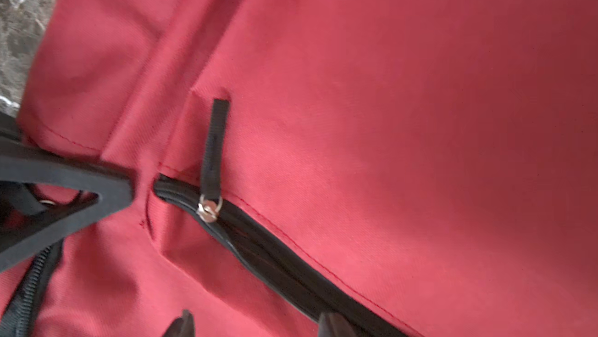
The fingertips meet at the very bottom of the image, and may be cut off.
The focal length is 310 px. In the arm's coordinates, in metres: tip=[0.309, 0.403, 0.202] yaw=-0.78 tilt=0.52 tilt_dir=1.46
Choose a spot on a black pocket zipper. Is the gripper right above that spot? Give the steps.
Black pocket zipper: at (293, 278)
Where the gripper would land: (295, 266)
Gap right in the picture ≈ -0.001 m
Gap up in the picture ≈ -0.005 m
Picture right, in the arm's axes = (cos(yaw), sin(yaw)) = (cos(-0.78), sin(-0.78)) = (0.711, -0.703)
Picture up, in the arm's axes = (-sin(yaw), cos(yaw)) = (0.703, 0.711)
Move = gap right × picture right + gap up × picture up = -0.001 × (0.711, -0.703) + (-0.005) × (0.703, 0.711) = (-0.004, -0.003) m
Goal = tip + move = (0.309, 0.403) + (-0.004, -0.003) = (0.305, 0.400) m
Distance to move = √((-0.004)² + (-0.003)²) = 0.005 m
Lined up (within 0.02 m)? 0.005 < 0.02, so yes
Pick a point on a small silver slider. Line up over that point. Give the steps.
Small silver slider: at (208, 212)
Where the gripper would land: (295, 266)
Gap right in the picture ≈ -0.038 m
Gap up in the picture ≈ 0.024 m
Picture right, in the arm's axes = (cos(yaw), sin(yaw)) = (cos(-0.78), sin(-0.78)) = (0.711, -0.703)
Picture up, in the arm's axes = (-sin(yaw), cos(yaw)) = (0.703, 0.711)
Move = gap right × picture right + gap up × picture up = -0.038 × (0.711, -0.703) + 0.024 × (0.703, 0.711) = (-0.010, 0.044) m
Goal = tip + move = (0.309, 0.403) + (-0.010, 0.044) = (0.299, 0.447) m
Distance to move = √((-0.010)² + 0.044²) = 0.045 m
Lined up before the move (within 0.02 m)? 0.045 ≥ 0.02, so no
